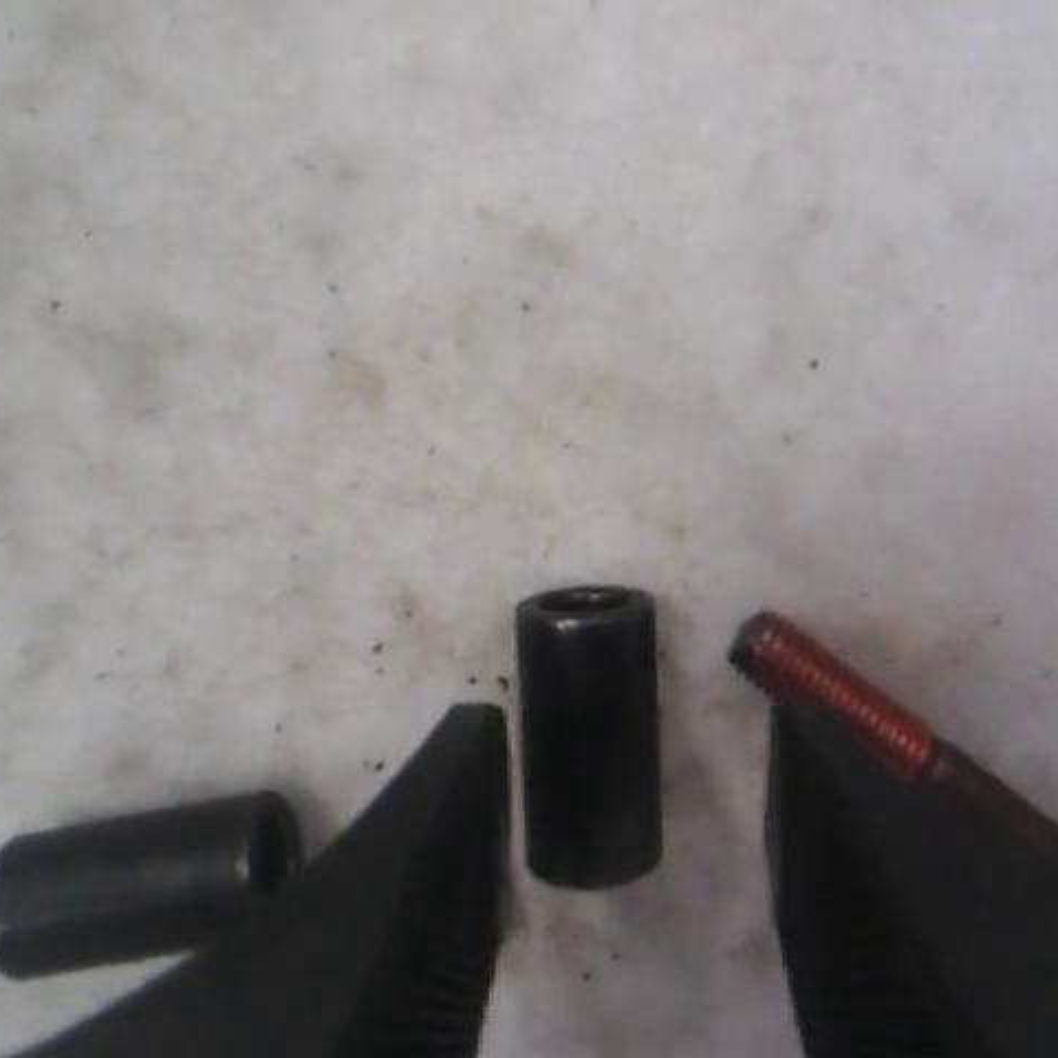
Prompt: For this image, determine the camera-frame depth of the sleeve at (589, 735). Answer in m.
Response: 0.132 meters

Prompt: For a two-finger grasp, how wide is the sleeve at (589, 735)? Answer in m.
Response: 0.017 meters

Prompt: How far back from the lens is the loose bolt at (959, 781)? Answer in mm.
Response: 139 millimeters

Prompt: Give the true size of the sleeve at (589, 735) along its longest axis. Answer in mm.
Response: 37 millimeters

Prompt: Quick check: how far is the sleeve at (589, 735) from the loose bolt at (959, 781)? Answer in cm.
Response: 4.8 centimeters

